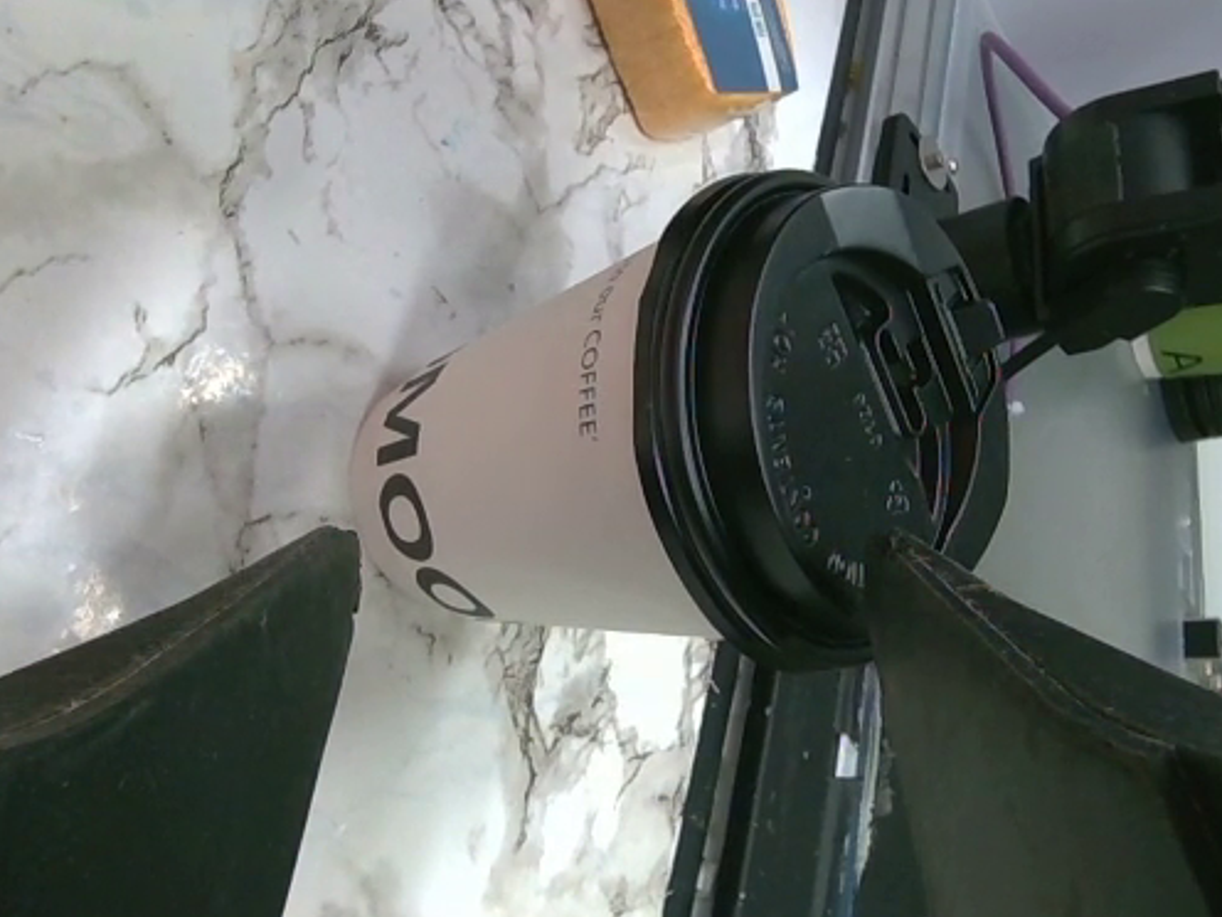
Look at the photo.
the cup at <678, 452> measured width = 0.078 meters
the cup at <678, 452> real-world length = 0.123 meters
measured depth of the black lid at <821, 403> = 0.156 meters
